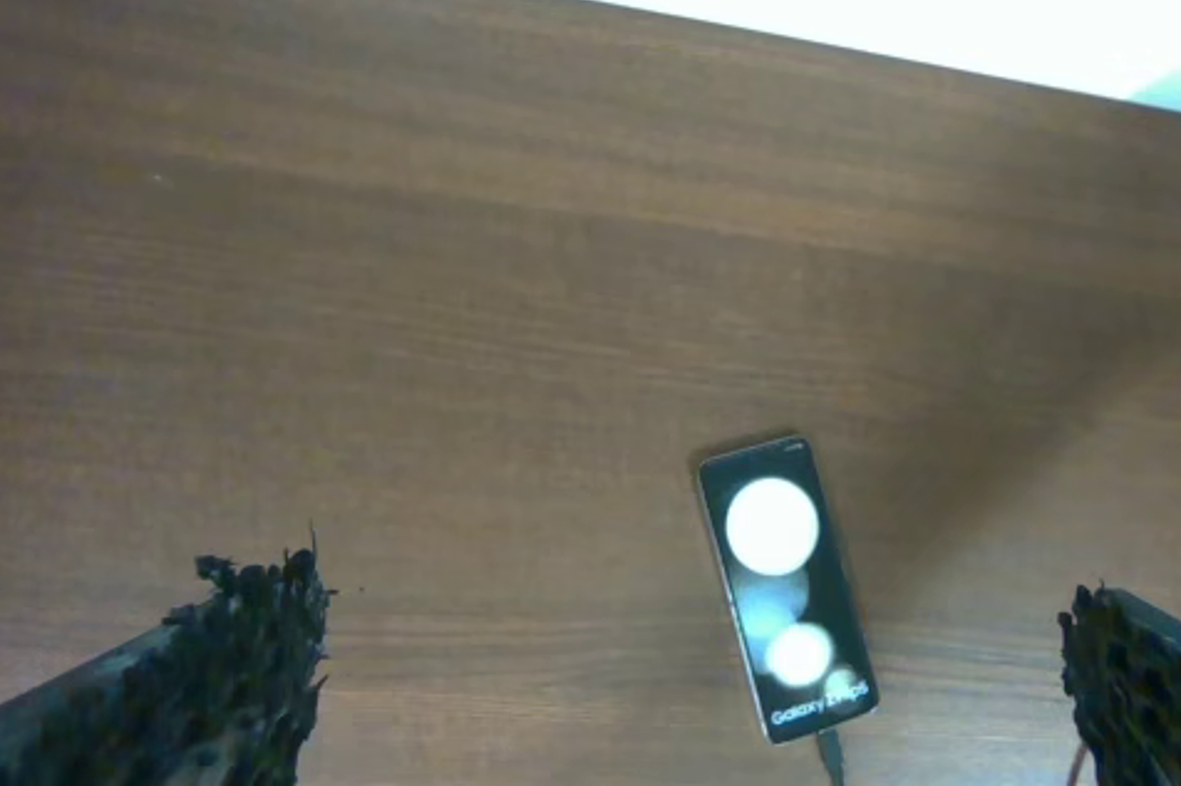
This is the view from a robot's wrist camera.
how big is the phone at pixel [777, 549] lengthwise about 16.5 centimeters
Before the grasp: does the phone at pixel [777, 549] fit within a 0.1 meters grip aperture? yes
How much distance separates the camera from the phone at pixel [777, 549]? about 47.3 centimeters
